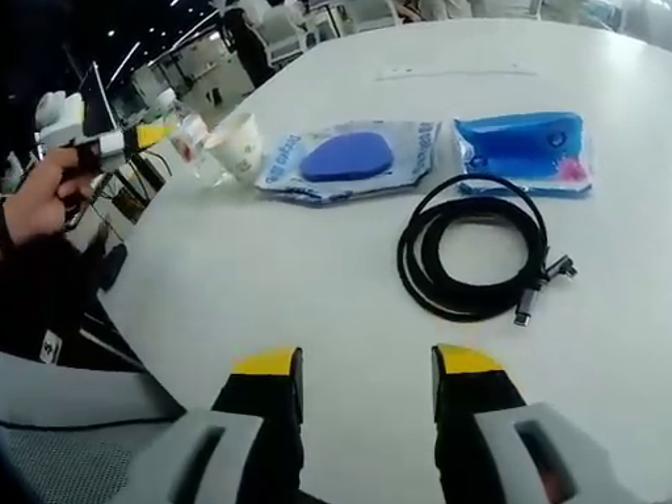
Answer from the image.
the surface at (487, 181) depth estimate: 21 cm
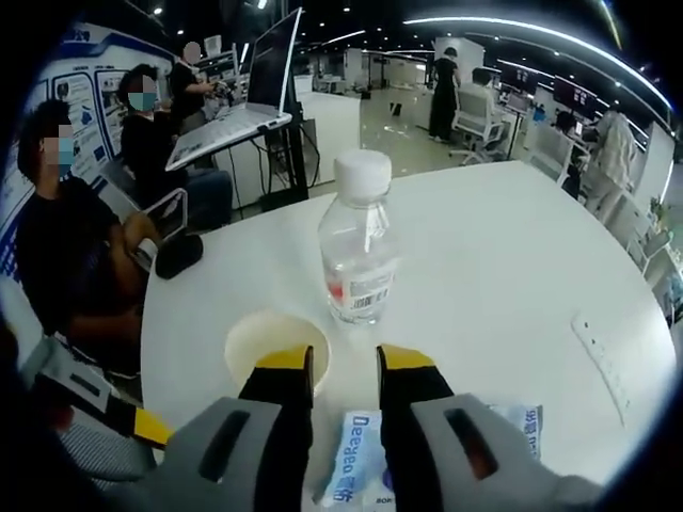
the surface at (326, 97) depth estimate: 165 cm
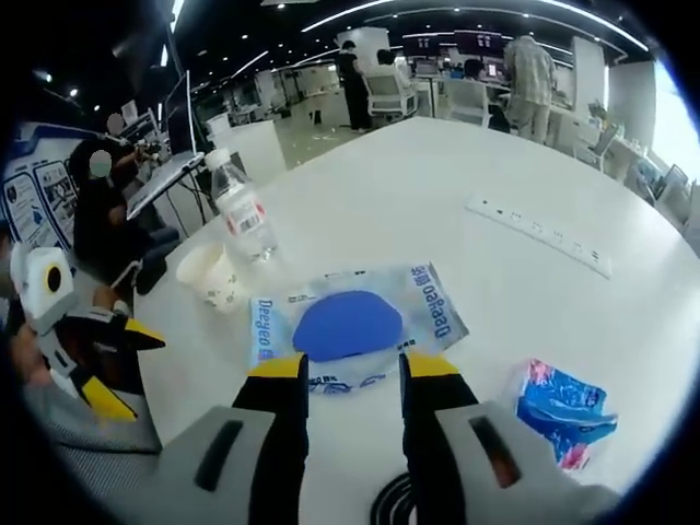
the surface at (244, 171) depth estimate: 167 cm
